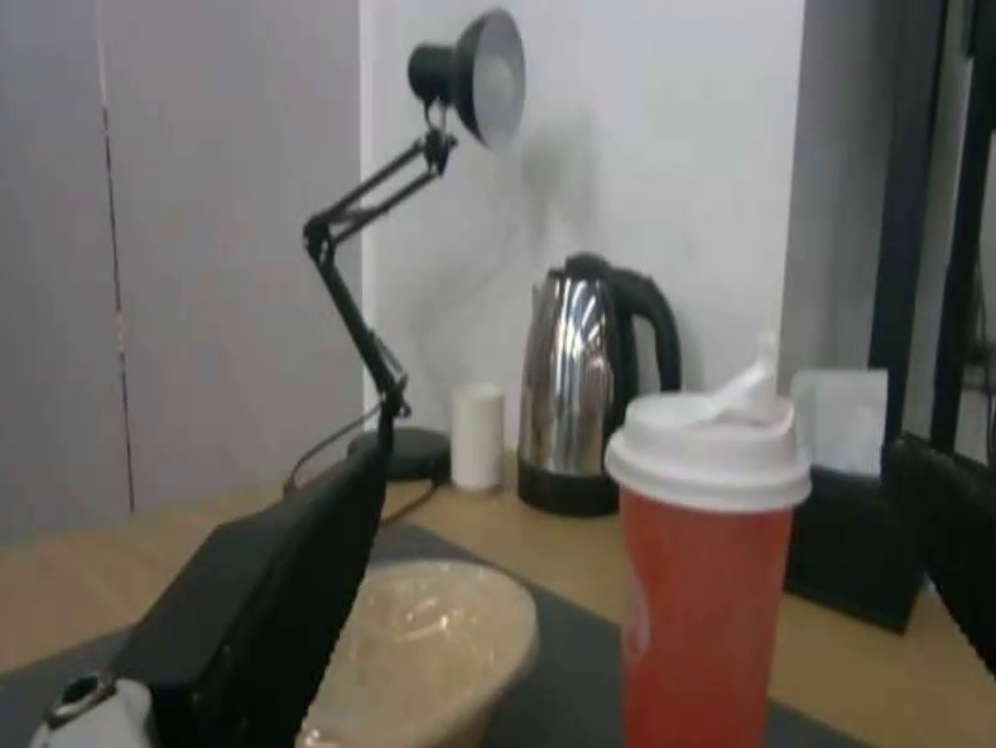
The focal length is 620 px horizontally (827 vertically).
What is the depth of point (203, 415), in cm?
112.8
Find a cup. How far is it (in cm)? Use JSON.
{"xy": [479, 439], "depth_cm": 80.5}
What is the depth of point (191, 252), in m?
1.082
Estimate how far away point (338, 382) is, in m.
1.261
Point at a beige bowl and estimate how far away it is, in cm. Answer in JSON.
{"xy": [437, 641], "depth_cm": 42.4}
